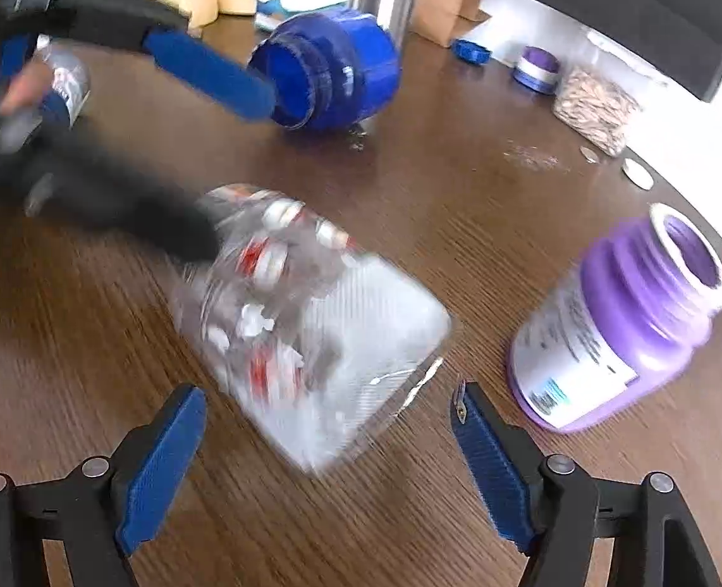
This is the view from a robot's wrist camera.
**Determine whether the point at (x=361, y=104) is positioned at a distance of less than 300 mm from the camera.
[A] No
[B] Yes**
[B]

**Distance between the point at (x=226, y=111) and the point at (x=361, y=104) please
[A] 106 mm
[B] 220 mm**
[A]

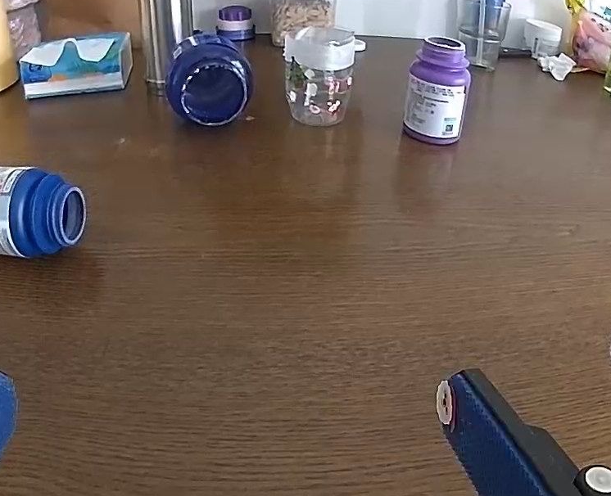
**Determine whether the point at (x=474, y=85) is positioned at a distance of less than 1000 mm from the camera.
[A] No
[B] Yes**
[B]

**Distance between the point at (x=29, y=31) and the point at (x=474, y=85) please
[A] 1446 mm
[B] 708 mm**
[B]

